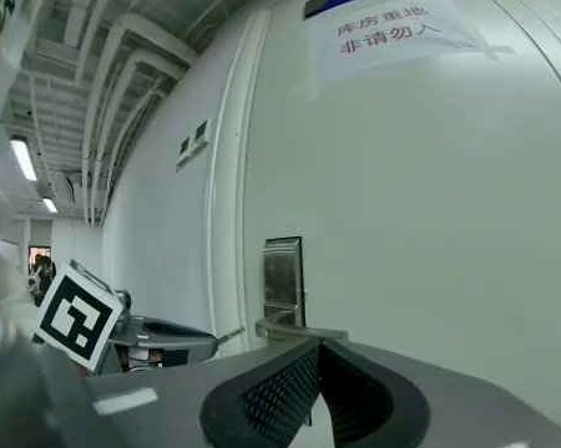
Pixel (440,192) has a depth from the camera of 16.1 centimetres.
In this image, the depth of pixel (324,115) is roughly 27.8 centimetres.
From the viewpoint of this photo, pixel (363,360) is 6.6 centimetres away.
